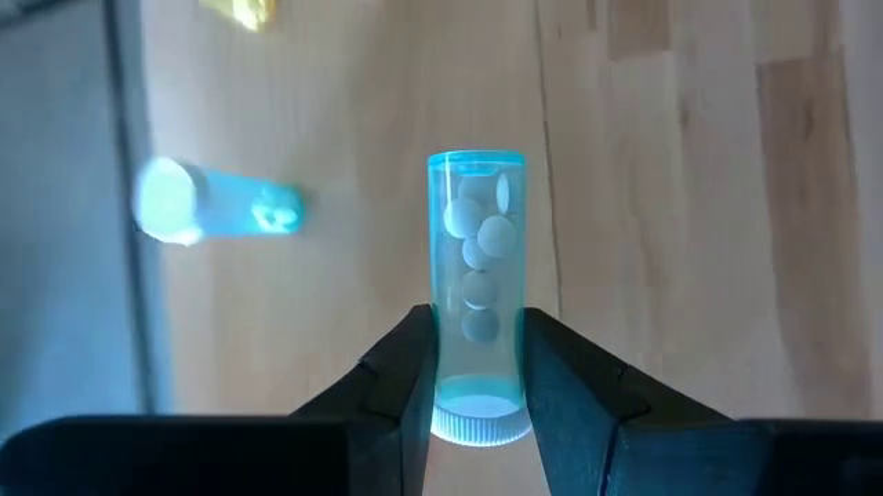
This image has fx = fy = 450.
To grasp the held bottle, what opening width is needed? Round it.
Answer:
approximately 2 cm
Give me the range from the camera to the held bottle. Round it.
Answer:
approximately 9 cm
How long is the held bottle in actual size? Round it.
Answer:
approximately 6 cm
